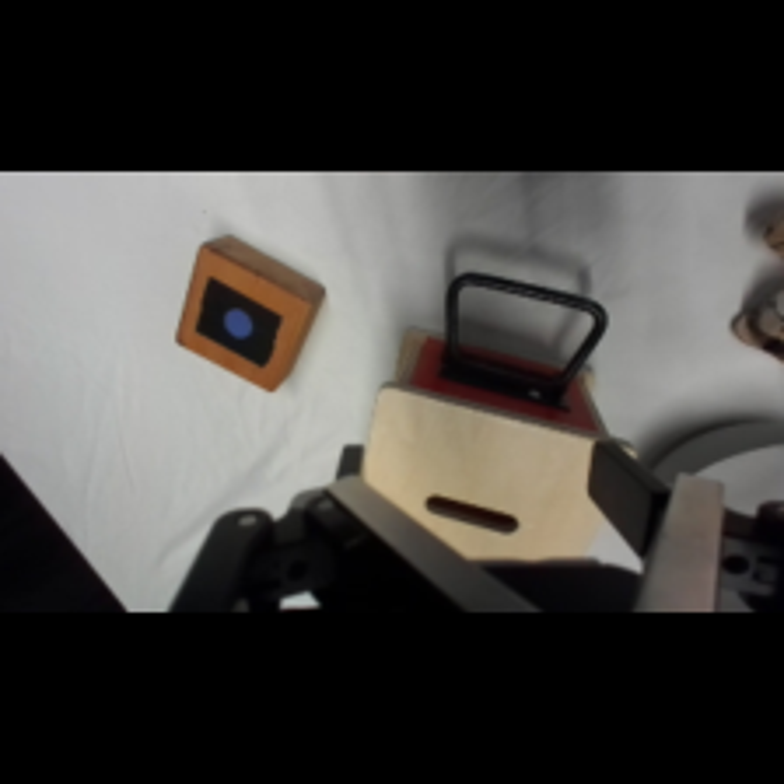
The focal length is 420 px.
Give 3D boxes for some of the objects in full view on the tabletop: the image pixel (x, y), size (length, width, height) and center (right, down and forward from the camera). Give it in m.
- orange wooden block: [246, 313]; [0.095, 0.093, 0.038]; [-0.110, -0.063, 0.341] m

